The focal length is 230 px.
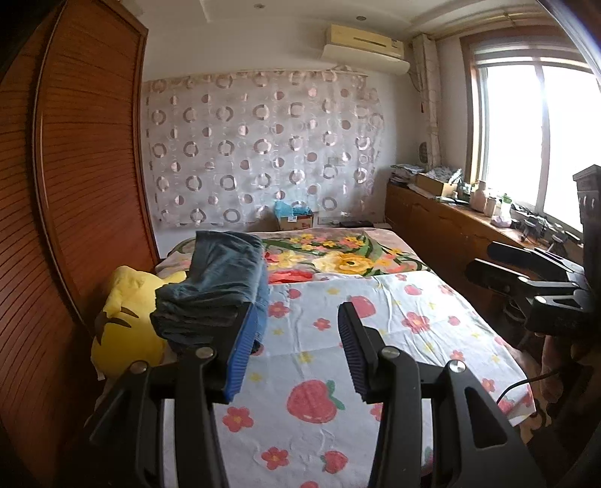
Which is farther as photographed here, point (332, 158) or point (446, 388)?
point (332, 158)

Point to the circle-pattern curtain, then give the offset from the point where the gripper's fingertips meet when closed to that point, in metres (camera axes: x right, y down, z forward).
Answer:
(259,150), offset (-0.345, -0.904, 1.757)

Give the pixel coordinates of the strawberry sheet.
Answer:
(376,323)

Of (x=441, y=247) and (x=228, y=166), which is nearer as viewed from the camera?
(x=441, y=247)

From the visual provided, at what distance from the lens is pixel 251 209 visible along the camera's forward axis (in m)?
2.105

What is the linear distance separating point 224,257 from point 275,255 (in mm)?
871

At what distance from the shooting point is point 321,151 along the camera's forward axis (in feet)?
6.496

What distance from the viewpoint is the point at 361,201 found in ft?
7.247

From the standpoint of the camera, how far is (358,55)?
144.7 centimetres

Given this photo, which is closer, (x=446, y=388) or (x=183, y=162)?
(x=446, y=388)

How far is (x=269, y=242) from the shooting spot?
141.8 centimetres

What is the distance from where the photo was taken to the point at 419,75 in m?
1.548

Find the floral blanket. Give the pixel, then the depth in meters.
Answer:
(349, 255), 1.288 meters

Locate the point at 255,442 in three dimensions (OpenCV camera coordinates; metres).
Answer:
(-0.057, 0.252, 0.220)

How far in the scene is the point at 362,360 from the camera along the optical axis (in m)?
0.075

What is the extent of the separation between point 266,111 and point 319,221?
1160 mm

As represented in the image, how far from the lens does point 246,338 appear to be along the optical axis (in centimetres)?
9.4

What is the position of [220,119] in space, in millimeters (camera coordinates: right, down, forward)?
(-679, -1121, 1687)

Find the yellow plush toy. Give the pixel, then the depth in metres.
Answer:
[128,319], 0.476 metres

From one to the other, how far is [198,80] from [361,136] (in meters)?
1.603

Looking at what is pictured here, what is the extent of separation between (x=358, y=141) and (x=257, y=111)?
38.14 inches
